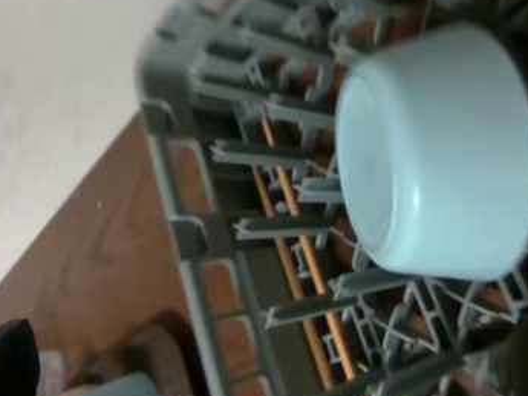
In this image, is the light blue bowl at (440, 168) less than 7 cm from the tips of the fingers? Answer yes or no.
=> no
